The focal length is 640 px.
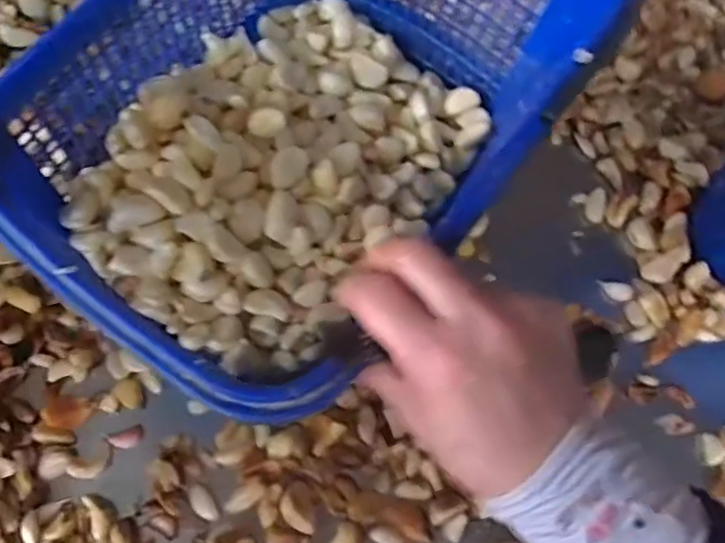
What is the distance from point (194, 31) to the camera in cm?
42.6

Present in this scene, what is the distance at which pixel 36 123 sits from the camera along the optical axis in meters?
0.341

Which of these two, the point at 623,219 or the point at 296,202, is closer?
the point at 296,202

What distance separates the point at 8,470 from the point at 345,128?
32.5 centimetres

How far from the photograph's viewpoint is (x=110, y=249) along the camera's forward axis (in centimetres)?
38.8

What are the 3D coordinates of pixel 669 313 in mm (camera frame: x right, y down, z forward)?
(219, 31, 514)

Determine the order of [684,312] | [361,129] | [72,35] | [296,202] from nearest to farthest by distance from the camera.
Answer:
[72,35] → [296,202] → [361,129] → [684,312]

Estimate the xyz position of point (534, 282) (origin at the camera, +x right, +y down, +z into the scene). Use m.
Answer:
(0.139, 0.009, 0.571)

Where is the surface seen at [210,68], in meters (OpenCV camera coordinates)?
(-0.107, -0.142, 0.440)

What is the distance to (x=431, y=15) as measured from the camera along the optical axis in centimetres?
47.1

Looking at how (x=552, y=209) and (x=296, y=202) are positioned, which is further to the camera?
(x=552, y=209)

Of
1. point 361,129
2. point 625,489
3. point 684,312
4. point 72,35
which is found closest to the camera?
point 625,489

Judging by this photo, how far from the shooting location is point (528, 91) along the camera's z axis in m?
0.466

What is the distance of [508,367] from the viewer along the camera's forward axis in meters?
0.269

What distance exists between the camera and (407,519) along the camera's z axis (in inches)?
17.26

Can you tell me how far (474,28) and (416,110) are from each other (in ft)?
0.212

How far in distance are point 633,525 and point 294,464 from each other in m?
0.215

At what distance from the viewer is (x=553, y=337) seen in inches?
11.23

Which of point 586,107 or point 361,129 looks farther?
point 586,107

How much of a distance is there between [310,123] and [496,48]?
13.6 centimetres

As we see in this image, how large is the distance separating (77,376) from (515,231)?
1.225 ft

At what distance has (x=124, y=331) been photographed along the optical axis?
0.280 m

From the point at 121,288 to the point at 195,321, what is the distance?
0.051 meters
